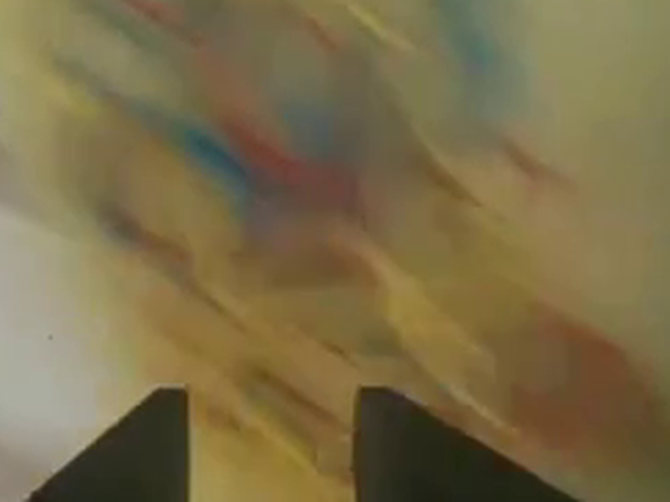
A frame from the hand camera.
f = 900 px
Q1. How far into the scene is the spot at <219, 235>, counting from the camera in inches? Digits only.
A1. 8.6

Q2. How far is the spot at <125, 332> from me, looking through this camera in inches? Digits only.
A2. 8.4

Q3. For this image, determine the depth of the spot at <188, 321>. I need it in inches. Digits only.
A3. 8.6

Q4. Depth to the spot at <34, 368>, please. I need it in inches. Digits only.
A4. 8.2

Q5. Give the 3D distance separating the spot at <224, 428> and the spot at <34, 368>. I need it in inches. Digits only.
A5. 2.0

